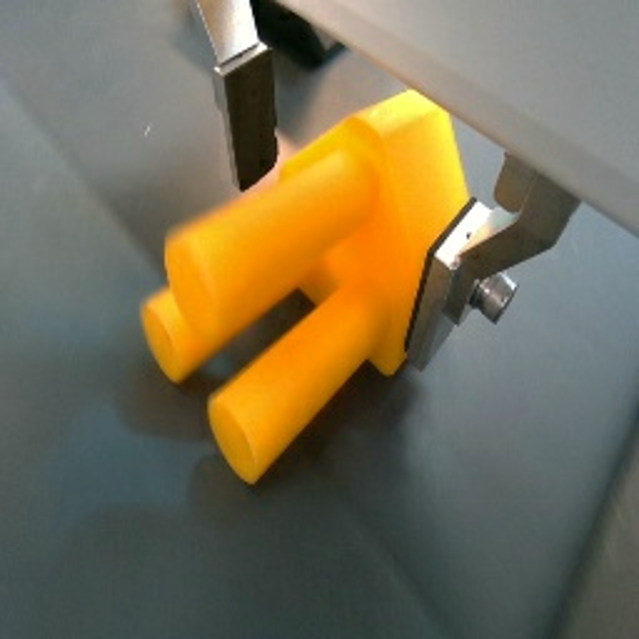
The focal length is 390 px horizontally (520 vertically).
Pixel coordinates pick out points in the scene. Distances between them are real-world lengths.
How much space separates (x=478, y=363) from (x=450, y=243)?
5.7 centimetres

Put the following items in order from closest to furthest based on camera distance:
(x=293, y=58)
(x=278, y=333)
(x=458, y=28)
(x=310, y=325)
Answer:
1. (x=458, y=28)
2. (x=310, y=325)
3. (x=278, y=333)
4. (x=293, y=58)

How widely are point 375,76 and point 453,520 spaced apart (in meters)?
0.194

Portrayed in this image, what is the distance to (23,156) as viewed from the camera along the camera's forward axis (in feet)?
0.581

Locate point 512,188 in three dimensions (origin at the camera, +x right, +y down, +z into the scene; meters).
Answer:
(0.050, -0.025, 0.097)

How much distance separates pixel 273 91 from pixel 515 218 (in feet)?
0.351

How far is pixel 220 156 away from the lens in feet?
0.675

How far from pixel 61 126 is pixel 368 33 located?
21.2cm

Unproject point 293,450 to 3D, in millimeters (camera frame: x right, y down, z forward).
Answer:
(-6, 33, 129)

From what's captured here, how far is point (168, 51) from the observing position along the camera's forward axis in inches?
9.80

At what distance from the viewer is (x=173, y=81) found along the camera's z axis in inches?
9.24

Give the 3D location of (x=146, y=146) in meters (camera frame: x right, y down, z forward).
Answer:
(-0.090, -0.070, 0.209)

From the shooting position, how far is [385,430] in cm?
14.2

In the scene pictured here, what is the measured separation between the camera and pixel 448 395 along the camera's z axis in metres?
0.148

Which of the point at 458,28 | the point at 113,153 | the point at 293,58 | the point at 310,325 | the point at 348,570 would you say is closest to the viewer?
the point at 458,28

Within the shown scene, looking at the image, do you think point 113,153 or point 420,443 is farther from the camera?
point 113,153

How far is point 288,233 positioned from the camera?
11.5 centimetres

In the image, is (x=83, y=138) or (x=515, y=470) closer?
(x=515, y=470)

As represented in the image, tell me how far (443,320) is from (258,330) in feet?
0.237

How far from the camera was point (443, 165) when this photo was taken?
0.138m

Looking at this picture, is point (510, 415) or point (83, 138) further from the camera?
point (83, 138)

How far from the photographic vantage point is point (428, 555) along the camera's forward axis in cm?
12.4

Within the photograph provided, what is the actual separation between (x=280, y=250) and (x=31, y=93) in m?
0.213
